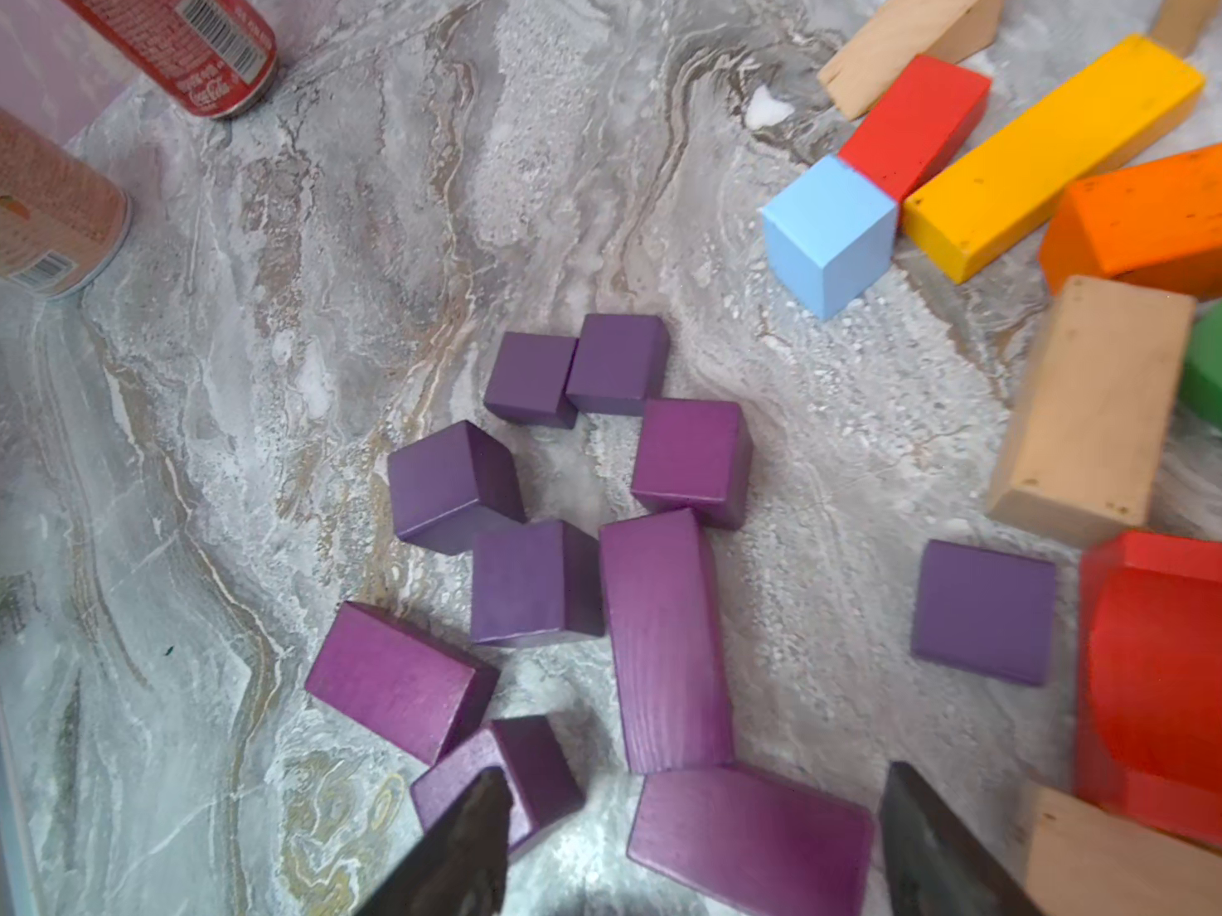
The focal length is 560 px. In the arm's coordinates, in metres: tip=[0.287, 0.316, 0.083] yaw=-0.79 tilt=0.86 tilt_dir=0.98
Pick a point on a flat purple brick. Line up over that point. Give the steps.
Flat purple brick: at (749, 851)
Where the gripper would land: (736, 768)
Gap right in the image ≈ 0.003 m
Gap up in the image ≈ -0.018 m
Image right, in the arm's axes = (cos(yaw), sin(yaw)) = (cos(-0.79), sin(-0.79)) = (0.704, -0.710)
Image up, in the arm's axes = (-sin(yaw), cos(yaw)) = (0.710, 0.704)
Move = gap right × image right + gap up × image up = 0.003 × (0.704, -0.710) + (-0.018) × (0.710, 0.704) = (-0.011, -0.015) m
Goal = tip + move = (0.287, 0.316) + (-0.011, -0.015) = (0.276, 0.301) m
Length of the move = √((-0.011)² + (-0.015)²) = 0.019 m
Lined up before moving (within 0.02 m)? 0.019 < 0.02, so yes
